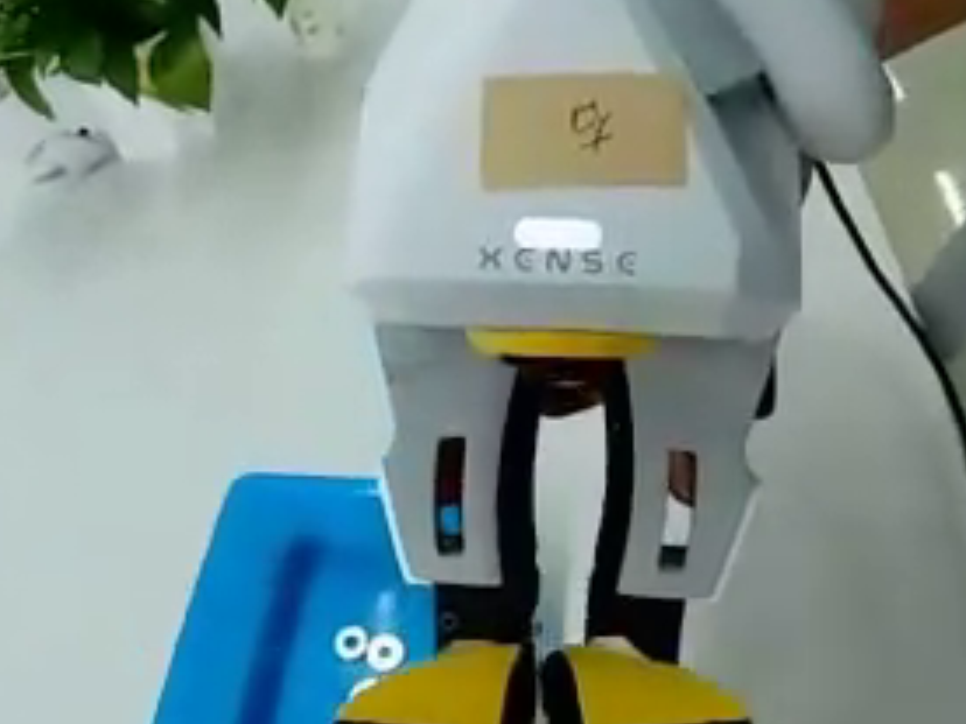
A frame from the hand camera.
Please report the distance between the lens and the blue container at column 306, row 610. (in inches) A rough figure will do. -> 12 inches
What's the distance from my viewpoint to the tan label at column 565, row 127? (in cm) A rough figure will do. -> 9 centimetres
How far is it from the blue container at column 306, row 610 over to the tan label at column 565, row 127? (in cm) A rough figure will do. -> 29 centimetres
